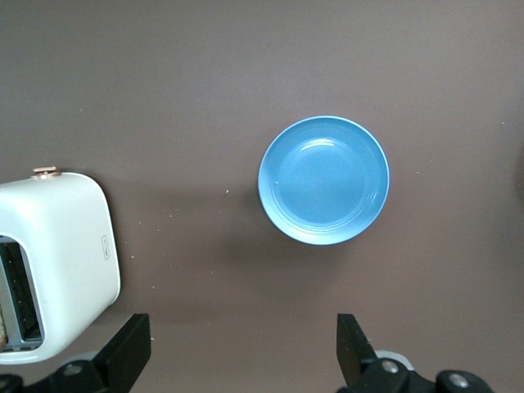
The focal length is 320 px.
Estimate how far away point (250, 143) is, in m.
0.50
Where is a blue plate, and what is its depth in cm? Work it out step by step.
Pixel: (324, 179)
Opposite edges: (258, 180), (389, 180)
Apparent span = 389 − 258 = 131 px
Physical span ≈ 19.8 cm
Depth = focal length × physical span ÷ apparent span = 320 × 19.8 ÷ 131 = 48.4 cm
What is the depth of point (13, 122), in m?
0.49
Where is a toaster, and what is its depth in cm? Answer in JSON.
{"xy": [58, 254], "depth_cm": 38.4}
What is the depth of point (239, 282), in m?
0.54
